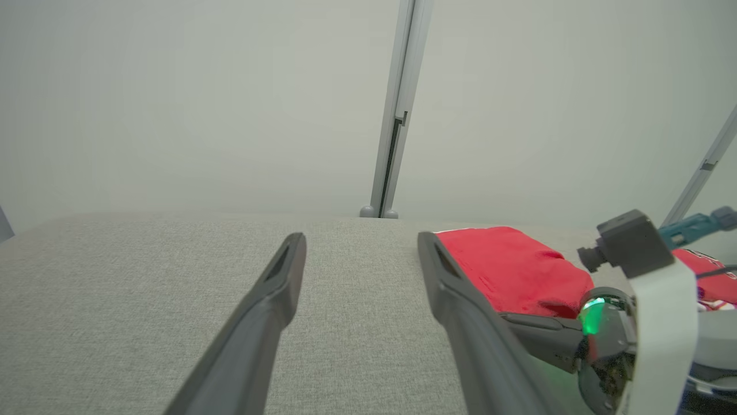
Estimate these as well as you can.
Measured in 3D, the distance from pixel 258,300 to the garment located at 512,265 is 11.5 in.
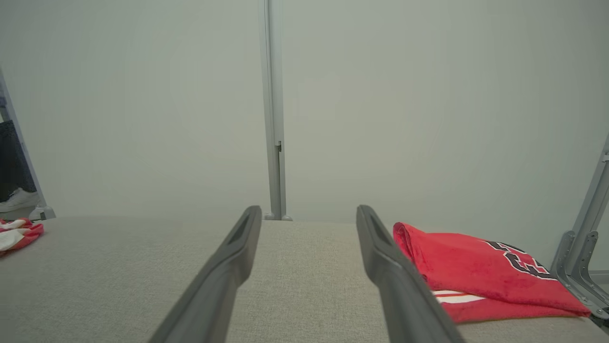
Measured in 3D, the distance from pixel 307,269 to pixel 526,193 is 32.2 in.
